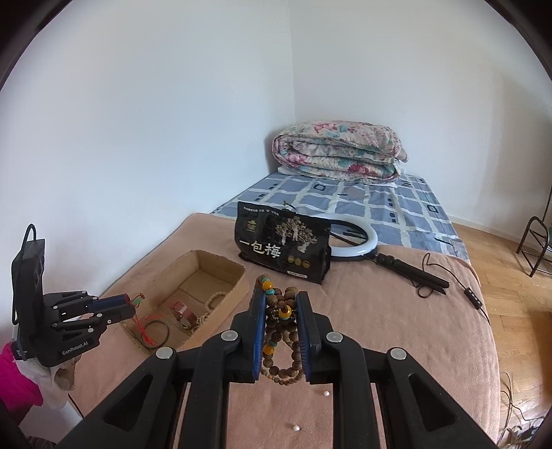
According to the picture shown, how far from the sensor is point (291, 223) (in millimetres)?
453

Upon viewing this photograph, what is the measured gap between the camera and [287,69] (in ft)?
3.757

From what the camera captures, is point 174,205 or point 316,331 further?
point 174,205

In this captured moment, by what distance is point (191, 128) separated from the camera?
2.102ft

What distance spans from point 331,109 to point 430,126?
0.747m

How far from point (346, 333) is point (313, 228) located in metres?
0.220

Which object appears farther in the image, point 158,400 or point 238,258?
point 238,258

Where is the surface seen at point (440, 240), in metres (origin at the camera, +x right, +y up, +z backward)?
(0.583, 0.000, -0.597)

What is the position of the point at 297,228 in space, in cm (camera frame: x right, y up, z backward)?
(4.2, 2.5, -45.0)

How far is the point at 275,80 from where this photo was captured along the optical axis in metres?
1.061

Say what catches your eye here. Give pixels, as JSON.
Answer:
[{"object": "wooden bead necklace", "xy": [276, 370]}]

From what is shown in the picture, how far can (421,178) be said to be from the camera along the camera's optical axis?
1235 millimetres

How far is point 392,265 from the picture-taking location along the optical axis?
47.7 centimetres

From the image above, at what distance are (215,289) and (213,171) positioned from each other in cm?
54.5

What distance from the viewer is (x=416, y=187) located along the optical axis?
107.7cm

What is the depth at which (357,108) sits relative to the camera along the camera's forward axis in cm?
122.4

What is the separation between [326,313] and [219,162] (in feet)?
2.395

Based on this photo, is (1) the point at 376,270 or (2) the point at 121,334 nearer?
(2) the point at 121,334
